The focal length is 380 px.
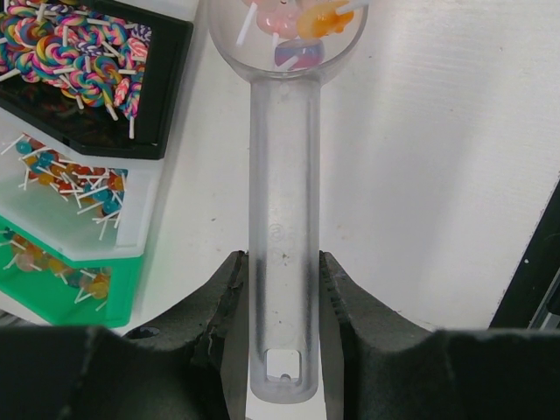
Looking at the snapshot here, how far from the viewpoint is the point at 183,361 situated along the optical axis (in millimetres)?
54

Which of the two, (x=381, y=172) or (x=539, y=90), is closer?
(x=539, y=90)

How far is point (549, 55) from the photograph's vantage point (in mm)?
234

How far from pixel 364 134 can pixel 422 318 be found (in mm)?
182

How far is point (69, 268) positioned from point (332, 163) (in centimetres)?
36.7

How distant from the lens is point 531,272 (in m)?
0.301

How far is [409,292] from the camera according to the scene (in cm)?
34.3

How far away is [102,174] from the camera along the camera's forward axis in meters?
0.384

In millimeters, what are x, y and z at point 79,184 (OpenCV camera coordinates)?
(-221, -28, 422)

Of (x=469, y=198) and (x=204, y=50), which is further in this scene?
(x=204, y=50)

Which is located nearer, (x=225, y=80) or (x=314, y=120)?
(x=314, y=120)

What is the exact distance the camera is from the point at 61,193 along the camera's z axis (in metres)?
0.426

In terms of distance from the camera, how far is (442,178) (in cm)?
29.1

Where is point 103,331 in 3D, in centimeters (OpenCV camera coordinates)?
(-1.9, 1.3, 4.0)

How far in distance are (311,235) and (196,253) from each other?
1.023 feet

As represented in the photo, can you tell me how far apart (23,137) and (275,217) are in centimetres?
39.7

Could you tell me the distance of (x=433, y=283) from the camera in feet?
1.083
